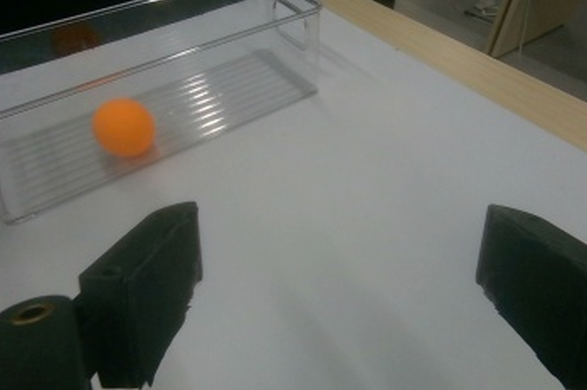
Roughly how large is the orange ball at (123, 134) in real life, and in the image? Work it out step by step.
Physical span ≈ 4.0 cm
Endpoints: (123, 100), (123, 157)
Apparent span = 157 - 100 = 57 px
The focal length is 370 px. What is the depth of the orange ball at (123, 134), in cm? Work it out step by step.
Depth = focal length · physical span / apparent span = 370 · 4.0 / 57 = 26.0 cm
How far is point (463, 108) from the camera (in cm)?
30.7
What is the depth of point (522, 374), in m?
0.174
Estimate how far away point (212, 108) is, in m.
0.302
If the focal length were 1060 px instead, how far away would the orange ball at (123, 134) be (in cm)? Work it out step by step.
Depth = focal length · physical span / apparent span = 1060 · 4.0 / 57 = 74.4 cm
